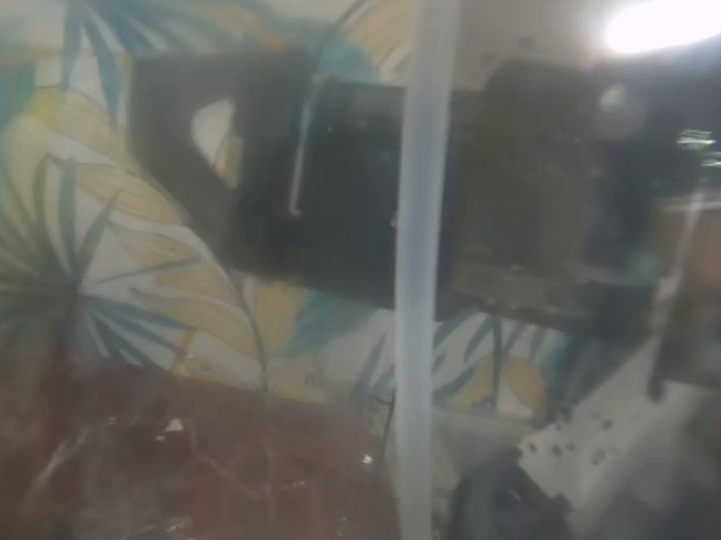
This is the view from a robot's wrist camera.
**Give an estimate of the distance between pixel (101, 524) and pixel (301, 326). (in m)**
About 0.062 m.

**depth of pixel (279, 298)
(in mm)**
The depth is 114 mm.

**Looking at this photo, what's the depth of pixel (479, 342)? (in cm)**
Depth: 13.2 cm.

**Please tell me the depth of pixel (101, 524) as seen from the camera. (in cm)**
8.8 cm or so.

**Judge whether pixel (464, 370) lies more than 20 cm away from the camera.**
No

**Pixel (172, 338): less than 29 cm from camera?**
Yes

